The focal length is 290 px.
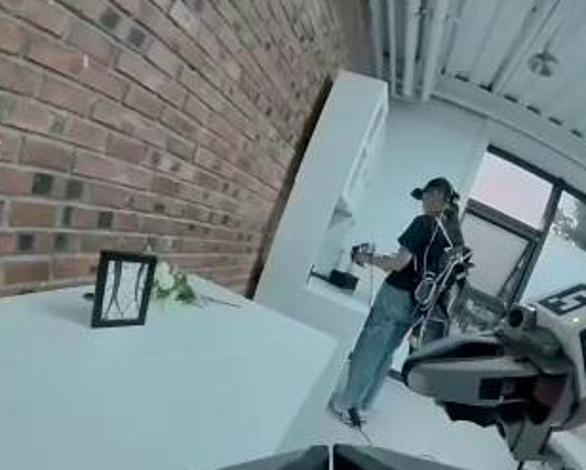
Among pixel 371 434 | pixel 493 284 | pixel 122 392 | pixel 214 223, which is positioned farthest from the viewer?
pixel 493 284

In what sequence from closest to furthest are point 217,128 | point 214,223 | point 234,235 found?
point 217,128, point 214,223, point 234,235

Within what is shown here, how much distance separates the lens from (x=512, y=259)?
98.66 inches

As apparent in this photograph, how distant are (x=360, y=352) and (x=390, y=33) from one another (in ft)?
7.12

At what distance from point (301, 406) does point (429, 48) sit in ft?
7.46

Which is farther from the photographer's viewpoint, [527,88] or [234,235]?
[527,88]

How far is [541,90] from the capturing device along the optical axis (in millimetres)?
1920

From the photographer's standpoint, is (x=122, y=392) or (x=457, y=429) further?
(x=457, y=429)

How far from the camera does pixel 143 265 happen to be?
54.8 centimetres

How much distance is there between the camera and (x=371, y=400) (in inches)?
65.82

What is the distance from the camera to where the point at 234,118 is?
3.325 ft

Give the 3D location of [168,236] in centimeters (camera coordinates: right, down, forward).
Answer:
(-39.7, -0.3, 90.1)

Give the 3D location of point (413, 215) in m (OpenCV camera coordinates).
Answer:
(1.098, -0.203, 2.528)

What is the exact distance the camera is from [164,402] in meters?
0.37

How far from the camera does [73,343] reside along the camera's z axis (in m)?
0.42

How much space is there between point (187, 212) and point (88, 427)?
756 millimetres

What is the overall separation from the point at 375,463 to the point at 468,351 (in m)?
0.19

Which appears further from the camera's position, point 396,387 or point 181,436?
point 396,387

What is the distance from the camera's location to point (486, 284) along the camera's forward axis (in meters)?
2.57

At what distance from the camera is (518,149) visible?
8.161ft

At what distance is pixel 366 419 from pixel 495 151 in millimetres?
2906

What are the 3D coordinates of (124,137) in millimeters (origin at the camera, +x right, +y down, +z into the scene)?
(-398, -241, 652)

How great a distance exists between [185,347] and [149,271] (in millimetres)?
172
